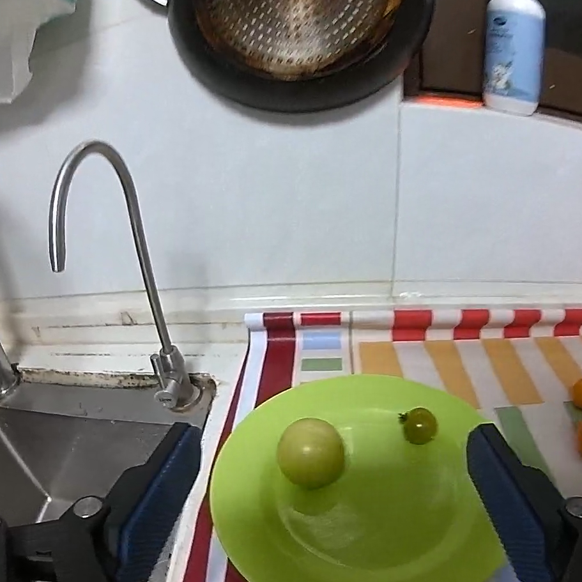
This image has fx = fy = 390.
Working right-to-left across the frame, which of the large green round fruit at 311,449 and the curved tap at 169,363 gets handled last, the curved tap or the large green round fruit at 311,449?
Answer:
the curved tap
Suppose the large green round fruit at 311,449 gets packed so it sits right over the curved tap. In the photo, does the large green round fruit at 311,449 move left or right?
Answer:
left
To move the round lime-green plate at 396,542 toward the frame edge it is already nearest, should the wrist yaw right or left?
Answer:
left
